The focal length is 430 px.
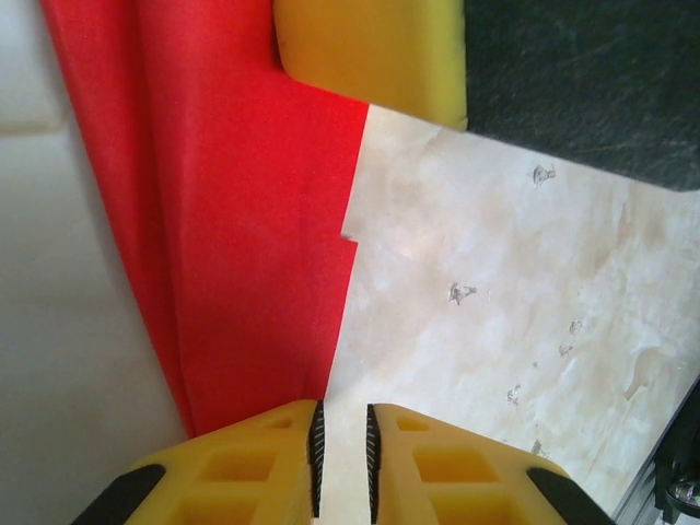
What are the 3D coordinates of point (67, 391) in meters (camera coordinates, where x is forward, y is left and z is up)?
(0.070, 0.045, -0.020)

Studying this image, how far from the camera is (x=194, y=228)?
0.076m

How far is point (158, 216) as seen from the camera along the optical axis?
7.3 centimetres

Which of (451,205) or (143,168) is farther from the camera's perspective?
(451,205)

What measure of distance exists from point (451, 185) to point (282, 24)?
0.063m

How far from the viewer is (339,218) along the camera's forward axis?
0.314 feet

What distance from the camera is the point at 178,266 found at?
0.249 feet

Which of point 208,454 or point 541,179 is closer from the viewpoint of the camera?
point 208,454

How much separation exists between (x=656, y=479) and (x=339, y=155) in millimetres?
337

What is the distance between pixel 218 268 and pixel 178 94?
1.20 inches

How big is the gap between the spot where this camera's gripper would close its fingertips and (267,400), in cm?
1.8

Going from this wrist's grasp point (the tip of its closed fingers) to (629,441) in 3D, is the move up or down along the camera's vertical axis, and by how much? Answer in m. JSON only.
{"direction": "down", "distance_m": 0.067}

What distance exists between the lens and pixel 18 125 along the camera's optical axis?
0.200ft

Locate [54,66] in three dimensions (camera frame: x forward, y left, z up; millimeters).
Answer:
(62, 42, 29)

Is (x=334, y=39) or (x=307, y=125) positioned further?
(x=307, y=125)

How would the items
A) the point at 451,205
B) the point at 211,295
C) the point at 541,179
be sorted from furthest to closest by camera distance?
the point at 541,179 → the point at 451,205 → the point at 211,295

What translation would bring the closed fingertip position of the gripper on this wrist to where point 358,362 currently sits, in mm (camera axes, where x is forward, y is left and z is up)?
(14, -3, 10)

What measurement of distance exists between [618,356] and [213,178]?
22.2cm

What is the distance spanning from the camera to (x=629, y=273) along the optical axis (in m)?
0.207

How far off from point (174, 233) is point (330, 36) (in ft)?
0.136

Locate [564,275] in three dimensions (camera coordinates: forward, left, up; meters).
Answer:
(0.167, -0.087, -0.003)

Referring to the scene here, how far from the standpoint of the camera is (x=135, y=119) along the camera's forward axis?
0.224 ft

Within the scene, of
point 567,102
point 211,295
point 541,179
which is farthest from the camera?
point 541,179

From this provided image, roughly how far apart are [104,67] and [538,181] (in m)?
0.130

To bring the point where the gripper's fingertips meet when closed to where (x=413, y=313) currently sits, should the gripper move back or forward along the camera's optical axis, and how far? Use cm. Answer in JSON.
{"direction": "forward", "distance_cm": 2.4}

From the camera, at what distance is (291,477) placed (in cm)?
6.2

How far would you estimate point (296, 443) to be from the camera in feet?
0.234
